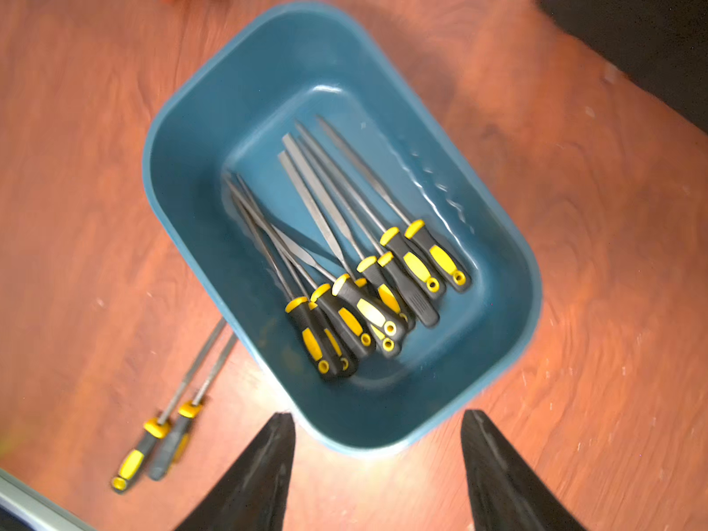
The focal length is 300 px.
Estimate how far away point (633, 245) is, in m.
0.230
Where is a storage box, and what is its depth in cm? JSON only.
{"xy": [189, 161], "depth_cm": 22.3}
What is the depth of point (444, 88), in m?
0.236
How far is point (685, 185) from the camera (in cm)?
22.6
